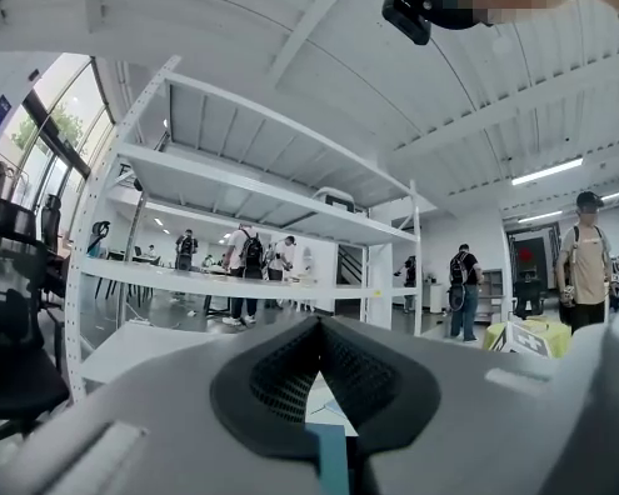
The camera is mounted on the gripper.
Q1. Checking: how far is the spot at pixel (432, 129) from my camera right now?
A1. 175.2 cm.

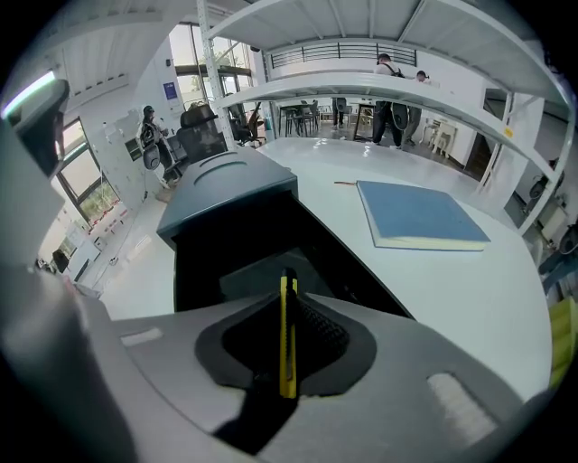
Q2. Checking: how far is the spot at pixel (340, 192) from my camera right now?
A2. 22.7 cm.

